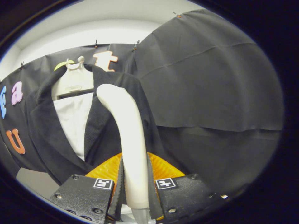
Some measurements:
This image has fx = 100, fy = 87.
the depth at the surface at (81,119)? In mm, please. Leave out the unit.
183
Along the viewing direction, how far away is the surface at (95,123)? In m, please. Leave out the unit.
0.180
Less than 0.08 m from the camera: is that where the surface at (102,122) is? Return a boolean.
false
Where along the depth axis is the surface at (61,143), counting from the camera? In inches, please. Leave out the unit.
5.4
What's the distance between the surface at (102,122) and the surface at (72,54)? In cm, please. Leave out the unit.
71.9
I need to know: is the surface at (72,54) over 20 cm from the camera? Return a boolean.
true
